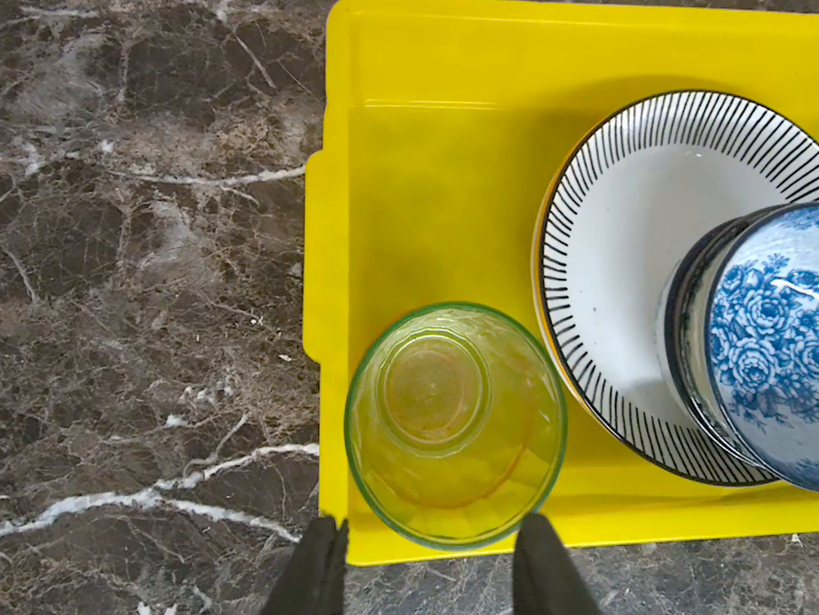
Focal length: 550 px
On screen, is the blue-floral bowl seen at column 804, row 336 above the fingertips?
Yes.

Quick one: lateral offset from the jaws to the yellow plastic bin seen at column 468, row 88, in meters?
Approximately 0.030 m to the right.

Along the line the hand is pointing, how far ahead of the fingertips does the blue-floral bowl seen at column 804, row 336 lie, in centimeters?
Looks like 16.8 cm.

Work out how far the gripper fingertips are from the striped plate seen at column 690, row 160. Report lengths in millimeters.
304 mm in a straight line.

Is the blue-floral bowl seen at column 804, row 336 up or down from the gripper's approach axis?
In the end effector's frame, pointing straight at the blue-floral bowl seen at column 804, row 336 requires the gripper to move down.

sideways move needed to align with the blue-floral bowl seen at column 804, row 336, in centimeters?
19.8 cm to the right or so.

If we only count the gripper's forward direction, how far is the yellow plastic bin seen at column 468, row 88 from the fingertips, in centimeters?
The yellow plastic bin seen at column 468, row 88 is 28.0 cm ahead.

